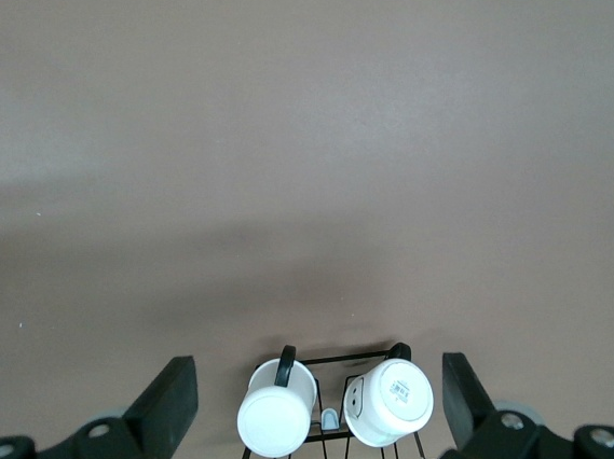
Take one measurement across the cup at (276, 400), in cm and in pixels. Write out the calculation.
Physical span ≈ 8.3 cm
Edge pixels: (247, 390), (311, 413)
Apparent span = √((311 − 247)² + (413 − 390)²) = 68 px
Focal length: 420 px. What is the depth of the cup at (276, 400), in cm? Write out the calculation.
Depth = focal length × physical span / apparent span = 420 × 8.3 / 68 = 51.3 cm
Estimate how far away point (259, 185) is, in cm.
60.9
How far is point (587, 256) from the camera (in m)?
0.642
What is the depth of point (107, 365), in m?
0.636
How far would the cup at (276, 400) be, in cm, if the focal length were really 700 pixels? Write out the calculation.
Depth = focal length × physical span / apparent span = 700 × 8.3 / 68 = 85.4 cm
